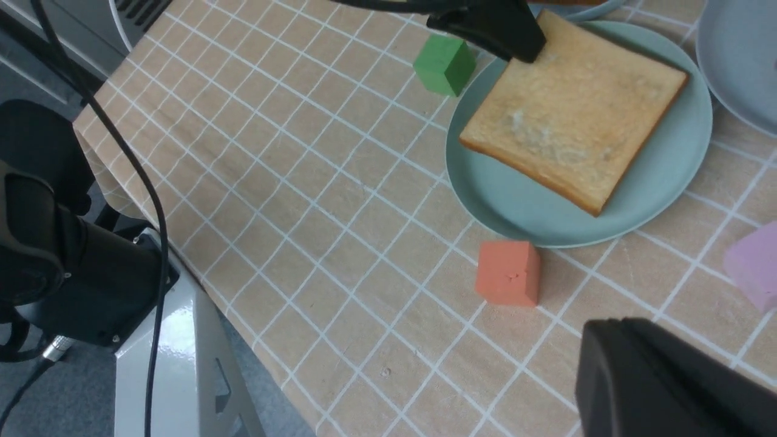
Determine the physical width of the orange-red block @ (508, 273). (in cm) 4.4 centimetres
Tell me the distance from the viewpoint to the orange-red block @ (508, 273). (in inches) 14.3 inches
